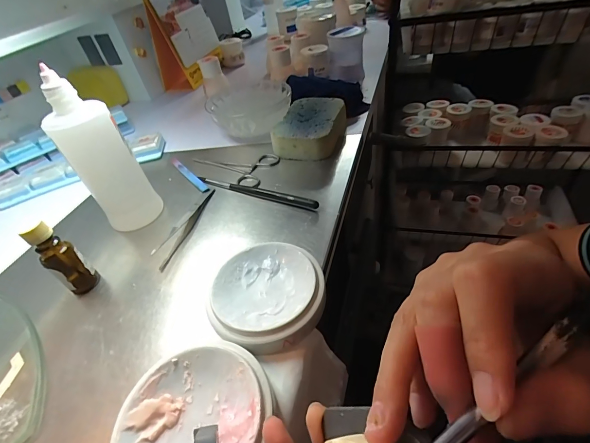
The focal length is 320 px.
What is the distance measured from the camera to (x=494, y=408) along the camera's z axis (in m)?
0.095

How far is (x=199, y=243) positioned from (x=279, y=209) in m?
0.090

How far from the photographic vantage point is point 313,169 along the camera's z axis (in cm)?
39.6

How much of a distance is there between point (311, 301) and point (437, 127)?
680mm

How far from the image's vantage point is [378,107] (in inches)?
31.54

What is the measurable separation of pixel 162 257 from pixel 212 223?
0.197ft

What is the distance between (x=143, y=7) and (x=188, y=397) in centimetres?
67.5

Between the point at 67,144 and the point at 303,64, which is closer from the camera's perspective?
the point at 67,144

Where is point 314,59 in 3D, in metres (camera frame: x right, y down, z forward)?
(0.036, -0.296, 0.586)

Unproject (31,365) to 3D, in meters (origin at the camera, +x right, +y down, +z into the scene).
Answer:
(-0.197, 0.108, 0.239)

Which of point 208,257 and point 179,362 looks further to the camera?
point 208,257

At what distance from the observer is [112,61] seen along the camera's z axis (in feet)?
2.021

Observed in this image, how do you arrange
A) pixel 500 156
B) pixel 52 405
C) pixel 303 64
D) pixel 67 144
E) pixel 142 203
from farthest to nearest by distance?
pixel 500 156
pixel 303 64
pixel 142 203
pixel 67 144
pixel 52 405

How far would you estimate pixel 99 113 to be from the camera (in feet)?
0.951

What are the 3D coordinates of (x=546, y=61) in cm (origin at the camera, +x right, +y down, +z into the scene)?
(74.4, -47.4, 94.5)

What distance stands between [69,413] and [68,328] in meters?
0.072

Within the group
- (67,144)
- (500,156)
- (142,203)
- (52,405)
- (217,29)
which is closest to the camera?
(52,405)

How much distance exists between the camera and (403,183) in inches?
39.89

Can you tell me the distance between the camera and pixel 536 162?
685 millimetres

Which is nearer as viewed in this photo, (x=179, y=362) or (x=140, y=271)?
(x=179, y=362)

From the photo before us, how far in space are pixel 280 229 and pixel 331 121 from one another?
0.562ft

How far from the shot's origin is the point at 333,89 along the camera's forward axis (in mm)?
481

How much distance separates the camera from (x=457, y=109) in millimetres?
800
